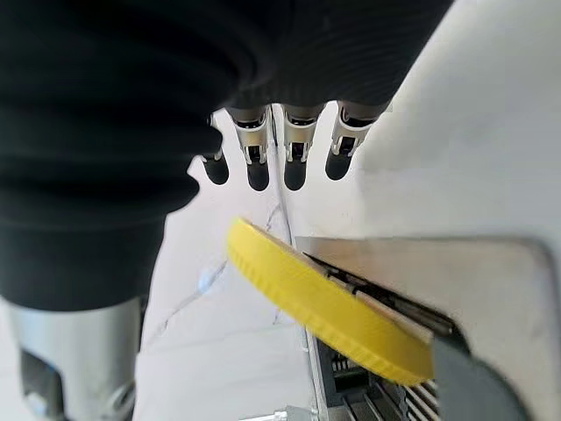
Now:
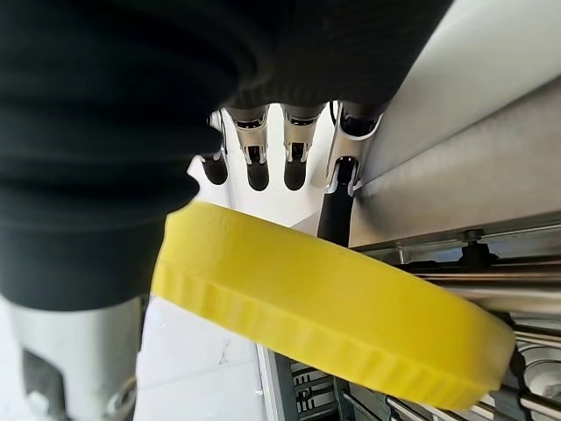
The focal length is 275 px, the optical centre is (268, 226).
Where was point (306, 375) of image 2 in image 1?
hidden
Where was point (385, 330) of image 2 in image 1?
[348, 334]
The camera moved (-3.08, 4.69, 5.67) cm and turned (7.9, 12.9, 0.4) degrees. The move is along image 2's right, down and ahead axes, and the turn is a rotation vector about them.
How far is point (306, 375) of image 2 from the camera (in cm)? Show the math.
Match in image 1: hidden, so can't triangulate
Depth ≈ 34.2 cm
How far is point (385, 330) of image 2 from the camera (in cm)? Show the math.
Match in image 1: (348, 334)
Lens distortion: small
With the camera's turn undone = (348, 334) rotated by (-7.9, -12.9, -0.4) degrees = (288, 375)
Parallax in x = 288 − 385 = -97 px
Pixels from centre = 288 − 268 = 20 px
Depth = (focal length × move right − pixels from centre × move ahead) ÷ parallax = (275 × (-3.08) − 20 × 5.67) ÷ (-97) = (-847 − 113.4) ÷ (-97) = -960.4 ÷ (-97) = 9.9 cm
